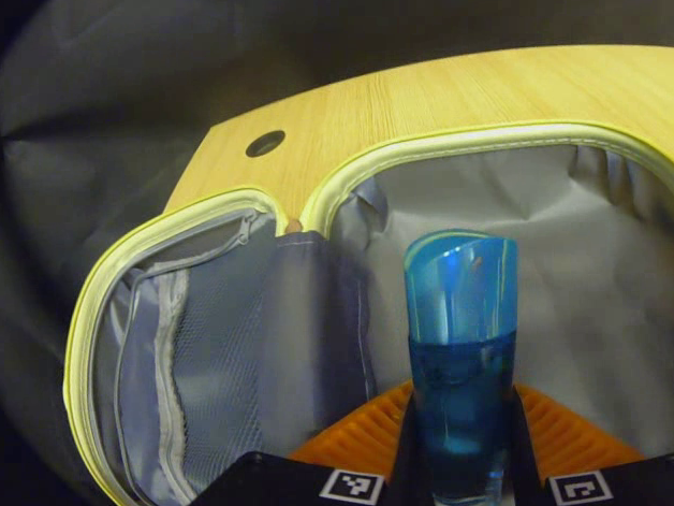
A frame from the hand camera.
Input: What depth would a depth sensor at the camera report for pixel [647, 362], in inches?
Output: 5 inches
Input: Does the camera see pixel [542, 478] at a greater distance than pixel [480, 211]? (Y/N)
Output: N
Input: depth from camera for pixel [580, 234]
I need it in inches.
Output: 7 inches
Input: pixel [643, 386] further than 3 inches from cam
(Y/N)
Output: Y
